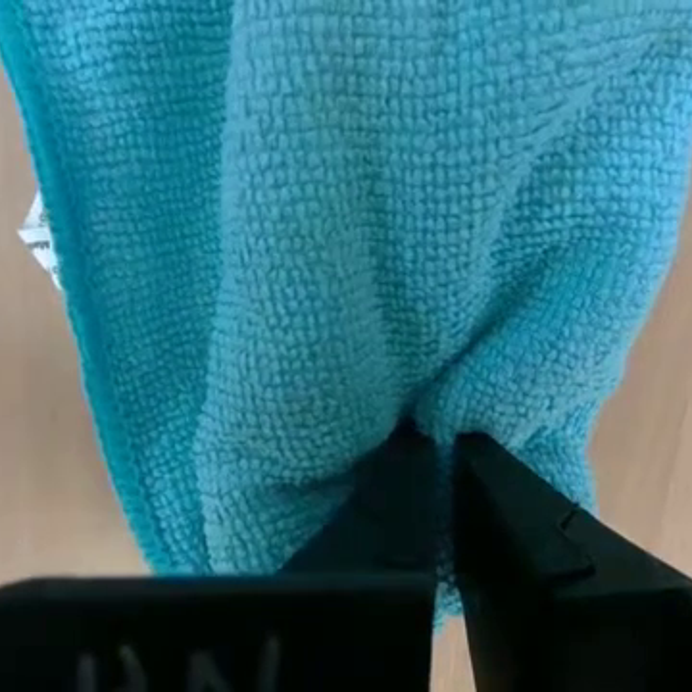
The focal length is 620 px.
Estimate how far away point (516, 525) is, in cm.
6.9
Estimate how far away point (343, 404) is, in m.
0.09
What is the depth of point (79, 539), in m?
0.10
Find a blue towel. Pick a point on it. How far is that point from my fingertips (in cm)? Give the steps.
Where the fingertips would meet: pixel (447, 461), depth ≈ 11.0 cm
Blue towel: pixel (385, 252), depth ≈ 9.1 cm
Forward = object depth - fingertip depth = 9.1 - 11.0 = -1.9 cm
Right of the fingertips ≈ -1.1 cm
Down from the fingertips ≈ -3.4 cm
Distance = √(forward² + right² + down²) = √((-1.9)² + (-1.1)² + (-3.4)²) = 4.0 cm
